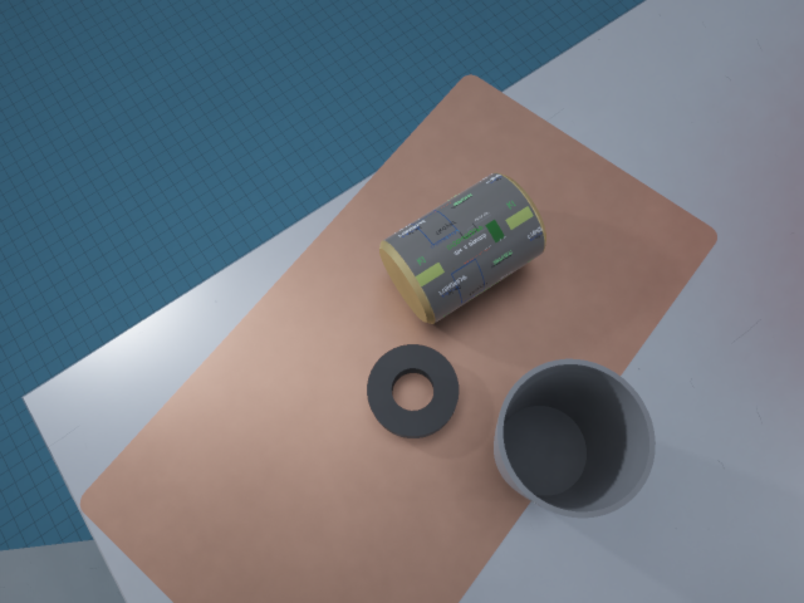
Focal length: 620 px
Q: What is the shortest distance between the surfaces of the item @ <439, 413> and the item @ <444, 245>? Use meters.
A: 0.017 m.
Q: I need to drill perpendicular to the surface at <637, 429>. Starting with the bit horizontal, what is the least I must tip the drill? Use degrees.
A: 4°.
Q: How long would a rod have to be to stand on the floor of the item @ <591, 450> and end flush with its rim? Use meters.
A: 0.107 m.
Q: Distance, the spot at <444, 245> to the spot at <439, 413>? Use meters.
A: 0.124 m.
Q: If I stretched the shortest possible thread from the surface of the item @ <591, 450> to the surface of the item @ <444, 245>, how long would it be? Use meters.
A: 0.079 m.
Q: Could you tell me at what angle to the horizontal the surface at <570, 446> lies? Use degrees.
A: 0°.
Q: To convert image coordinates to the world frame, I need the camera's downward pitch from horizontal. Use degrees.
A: 72°.
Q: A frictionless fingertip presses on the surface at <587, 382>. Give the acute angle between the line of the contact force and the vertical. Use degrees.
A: 85°.
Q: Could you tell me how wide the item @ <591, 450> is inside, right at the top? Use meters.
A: 0.085 m.
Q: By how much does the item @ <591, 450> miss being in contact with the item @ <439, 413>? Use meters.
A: 0.033 m.
